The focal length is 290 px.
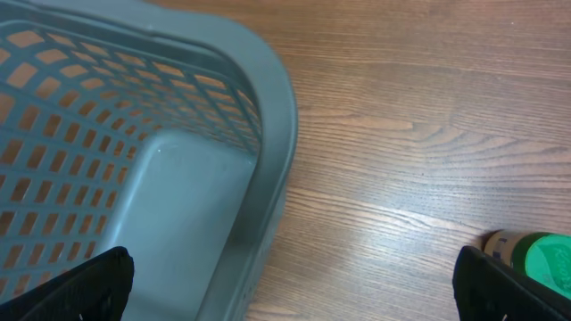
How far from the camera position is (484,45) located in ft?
1.34

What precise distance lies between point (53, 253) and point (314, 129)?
0.37 meters

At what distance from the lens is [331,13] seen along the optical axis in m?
0.46

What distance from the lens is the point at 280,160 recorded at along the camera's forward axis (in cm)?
13.6

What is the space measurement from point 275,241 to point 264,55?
308mm

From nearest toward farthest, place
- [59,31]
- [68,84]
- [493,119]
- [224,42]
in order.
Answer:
1. [224,42]
2. [59,31]
3. [68,84]
4. [493,119]

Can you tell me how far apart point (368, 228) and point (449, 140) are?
16.4cm

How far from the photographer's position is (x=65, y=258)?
14.49 inches

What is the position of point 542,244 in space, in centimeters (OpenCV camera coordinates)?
(24.9, 8.1, 27.9)

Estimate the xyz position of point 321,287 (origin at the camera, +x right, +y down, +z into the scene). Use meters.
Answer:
(0.047, 0.168, 0.386)

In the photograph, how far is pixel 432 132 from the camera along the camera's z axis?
0.40 metres

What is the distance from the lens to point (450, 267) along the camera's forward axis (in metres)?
0.36

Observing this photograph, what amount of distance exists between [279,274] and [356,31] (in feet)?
1.24

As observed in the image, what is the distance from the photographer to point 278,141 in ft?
0.46

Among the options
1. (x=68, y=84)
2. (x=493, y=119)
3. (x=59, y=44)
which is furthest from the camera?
(x=493, y=119)

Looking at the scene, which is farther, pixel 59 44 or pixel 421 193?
pixel 421 193

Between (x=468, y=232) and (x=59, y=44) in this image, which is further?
(x=468, y=232)

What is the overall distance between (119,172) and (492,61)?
1.809 ft

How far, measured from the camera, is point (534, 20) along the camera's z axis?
1.325 ft

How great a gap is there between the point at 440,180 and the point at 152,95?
37.0 centimetres

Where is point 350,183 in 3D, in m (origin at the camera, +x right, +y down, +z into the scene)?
(0.089, 0.030, 0.405)

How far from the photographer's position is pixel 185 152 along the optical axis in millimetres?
440

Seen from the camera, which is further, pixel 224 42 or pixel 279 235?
pixel 279 235
